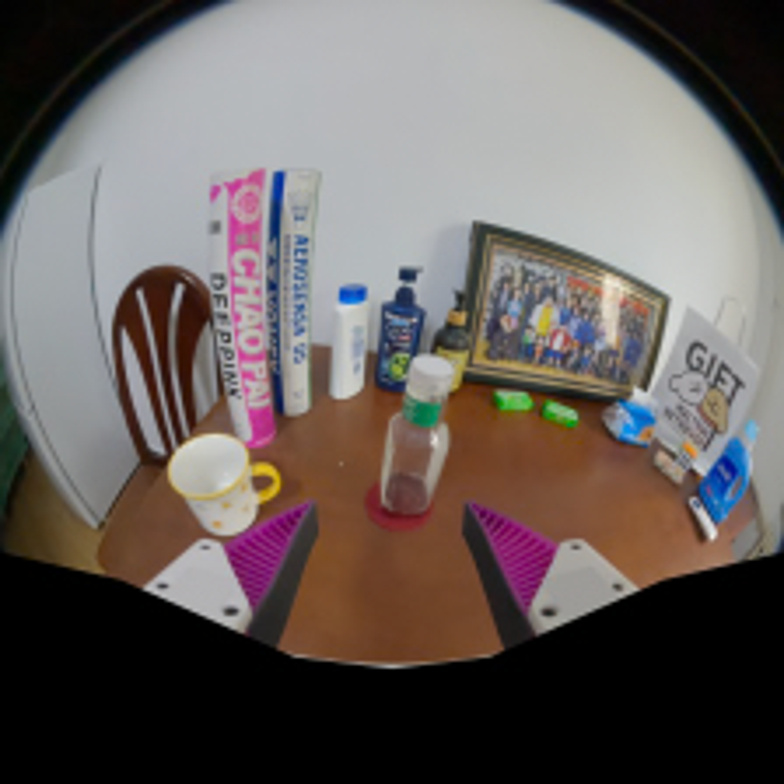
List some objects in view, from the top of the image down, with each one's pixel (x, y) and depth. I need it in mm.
- pink shuttlecock tube: [236, 201]; 241 mm
- white bottle blue cap: [348, 295]; 469 mm
- brown wooden chair: [166, 309]; 560 mm
- dark blue pump bottle: [404, 316]; 511 mm
- framed group photo: [547, 316]; 606 mm
- green small packet: [505, 400]; 586 mm
- green small packet: [554, 411]; 575 mm
- clear glass bottle: [418, 439]; 283 mm
- white yellow mug: [211, 474]; 313 mm
- red round coaster: [383, 516]; 358 mm

